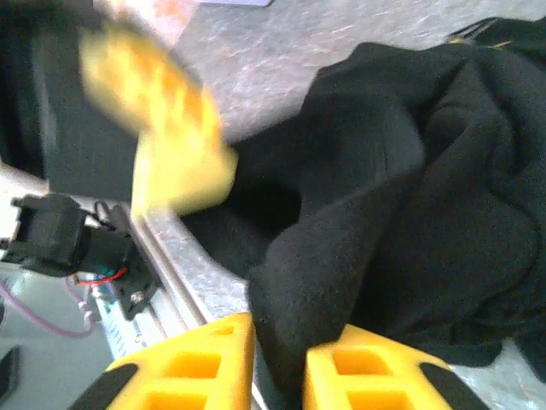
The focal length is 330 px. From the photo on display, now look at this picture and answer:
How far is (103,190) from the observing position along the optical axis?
0.117m

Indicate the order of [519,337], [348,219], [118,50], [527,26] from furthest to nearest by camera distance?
[527,26] → [519,337] → [118,50] → [348,219]

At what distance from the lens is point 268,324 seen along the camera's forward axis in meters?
0.076

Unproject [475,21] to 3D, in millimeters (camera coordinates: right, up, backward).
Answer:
(168, 152, -279)

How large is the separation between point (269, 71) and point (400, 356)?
1.354 feet

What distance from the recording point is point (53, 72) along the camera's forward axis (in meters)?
0.091

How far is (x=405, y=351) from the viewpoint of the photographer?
0.068 metres

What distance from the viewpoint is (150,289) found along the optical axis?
0.413 m

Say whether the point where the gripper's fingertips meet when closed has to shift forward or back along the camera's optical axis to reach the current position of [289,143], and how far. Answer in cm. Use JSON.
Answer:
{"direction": "forward", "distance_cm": 4.1}

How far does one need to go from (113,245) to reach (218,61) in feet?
1.014

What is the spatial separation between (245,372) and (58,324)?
613 millimetres

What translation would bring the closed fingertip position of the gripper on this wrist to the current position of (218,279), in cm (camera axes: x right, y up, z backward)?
(-6.3, -4.8, -26.7)

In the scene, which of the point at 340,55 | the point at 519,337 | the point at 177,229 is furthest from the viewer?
the point at 177,229

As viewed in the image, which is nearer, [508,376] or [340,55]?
[508,376]

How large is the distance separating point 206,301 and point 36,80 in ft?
0.984

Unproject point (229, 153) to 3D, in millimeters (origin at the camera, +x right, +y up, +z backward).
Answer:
(-18, 19, -129)

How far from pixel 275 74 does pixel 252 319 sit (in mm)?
384

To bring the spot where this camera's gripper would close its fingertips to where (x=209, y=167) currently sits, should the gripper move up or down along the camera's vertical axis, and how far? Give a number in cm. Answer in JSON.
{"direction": "up", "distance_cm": 4.8}

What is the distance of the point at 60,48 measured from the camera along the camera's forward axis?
0.319 ft

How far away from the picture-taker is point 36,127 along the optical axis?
0.364 ft

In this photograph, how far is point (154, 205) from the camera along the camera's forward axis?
4.78 inches

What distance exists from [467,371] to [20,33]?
0.888ft

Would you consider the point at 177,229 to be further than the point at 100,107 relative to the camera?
Yes

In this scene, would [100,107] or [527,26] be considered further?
[527,26]

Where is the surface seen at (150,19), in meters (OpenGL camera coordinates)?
(-0.239, 0.346, -0.626)

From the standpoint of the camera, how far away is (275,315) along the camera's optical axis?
0.074 metres

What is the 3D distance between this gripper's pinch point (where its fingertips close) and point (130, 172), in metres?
0.068
